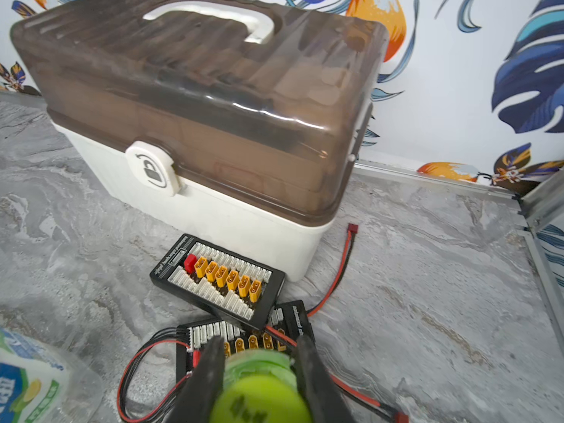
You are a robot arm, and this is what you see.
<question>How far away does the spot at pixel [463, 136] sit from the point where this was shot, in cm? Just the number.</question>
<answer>41.5</answer>
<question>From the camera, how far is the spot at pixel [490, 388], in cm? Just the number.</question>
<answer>27.5</answer>
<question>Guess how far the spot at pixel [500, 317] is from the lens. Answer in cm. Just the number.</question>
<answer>31.7</answer>
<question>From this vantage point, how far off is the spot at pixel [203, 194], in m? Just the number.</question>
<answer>0.240</answer>
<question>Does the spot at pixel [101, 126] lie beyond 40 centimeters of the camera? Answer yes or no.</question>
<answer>No.</answer>
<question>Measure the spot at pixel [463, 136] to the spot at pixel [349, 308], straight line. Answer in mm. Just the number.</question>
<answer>311</answer>
